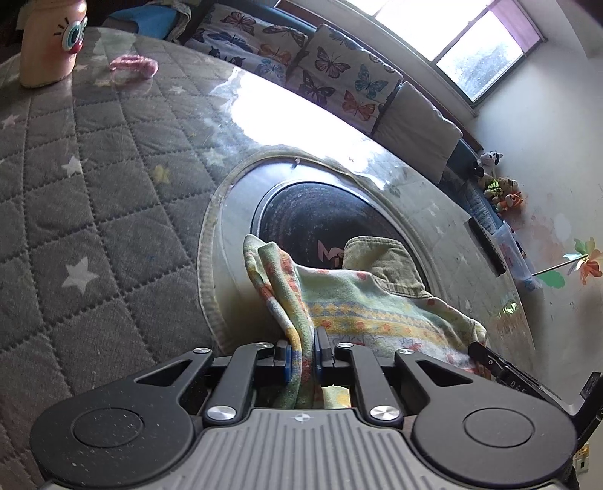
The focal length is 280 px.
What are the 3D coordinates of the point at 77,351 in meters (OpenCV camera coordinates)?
(-0.123, 0.047, 0.109)

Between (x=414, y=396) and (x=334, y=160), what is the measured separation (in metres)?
0.351

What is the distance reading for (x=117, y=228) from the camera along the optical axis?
15.8 centimetres

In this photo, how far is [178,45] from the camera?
13.78 inches

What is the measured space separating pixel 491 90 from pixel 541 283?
2.140 meters

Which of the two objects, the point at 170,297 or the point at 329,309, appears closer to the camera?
the point at 170,297

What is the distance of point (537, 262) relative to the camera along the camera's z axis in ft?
4.576

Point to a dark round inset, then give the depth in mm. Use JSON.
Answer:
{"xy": [312, 210], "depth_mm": 286}

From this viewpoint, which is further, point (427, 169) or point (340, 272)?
point (427, 169)

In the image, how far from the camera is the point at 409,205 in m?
0.430

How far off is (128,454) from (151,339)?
0.112 metres

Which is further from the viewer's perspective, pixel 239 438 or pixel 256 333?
pixel 256 333

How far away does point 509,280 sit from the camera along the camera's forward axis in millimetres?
609

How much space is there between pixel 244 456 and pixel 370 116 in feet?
6.011

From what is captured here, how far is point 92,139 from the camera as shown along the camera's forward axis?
0.176 meters

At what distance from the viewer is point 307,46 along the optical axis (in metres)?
1.267

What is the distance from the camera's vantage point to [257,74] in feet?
3.866

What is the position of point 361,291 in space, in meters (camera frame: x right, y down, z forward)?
(0.044, 0.021, 0.213)

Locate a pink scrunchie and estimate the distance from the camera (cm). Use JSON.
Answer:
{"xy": [134, 63], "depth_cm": 22.8}

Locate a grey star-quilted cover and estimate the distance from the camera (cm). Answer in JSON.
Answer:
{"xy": [75, 188], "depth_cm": 15.0}
